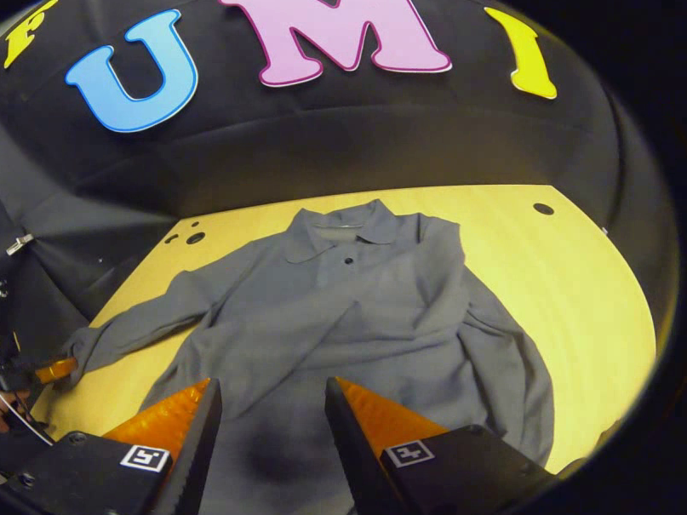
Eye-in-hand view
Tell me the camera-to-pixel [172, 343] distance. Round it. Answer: 0.35 metres
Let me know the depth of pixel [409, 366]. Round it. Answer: 0.28 metres
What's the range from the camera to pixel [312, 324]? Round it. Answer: 0.33 metres
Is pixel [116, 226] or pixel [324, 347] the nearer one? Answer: pixel [324, 347]
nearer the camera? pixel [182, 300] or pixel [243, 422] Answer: pixel [243, 422]
